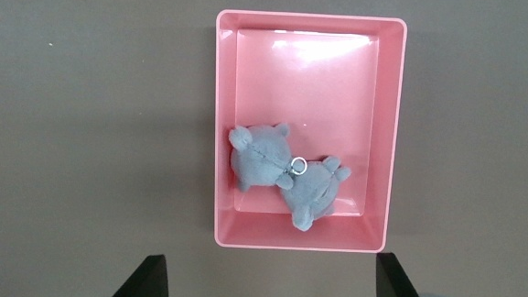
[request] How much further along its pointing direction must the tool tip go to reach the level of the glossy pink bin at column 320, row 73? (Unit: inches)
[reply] 15.8 inches
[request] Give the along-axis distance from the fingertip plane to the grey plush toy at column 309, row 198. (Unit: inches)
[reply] 13.6 inches
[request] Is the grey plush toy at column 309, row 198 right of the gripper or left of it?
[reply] right
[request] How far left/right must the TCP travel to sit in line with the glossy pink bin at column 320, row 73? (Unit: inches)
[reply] right: 2.1 inches
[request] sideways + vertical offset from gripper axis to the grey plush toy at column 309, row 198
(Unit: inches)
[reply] right: 1.4 inches and down: 3.1 inches
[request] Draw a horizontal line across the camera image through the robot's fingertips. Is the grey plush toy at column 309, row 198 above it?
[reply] yes
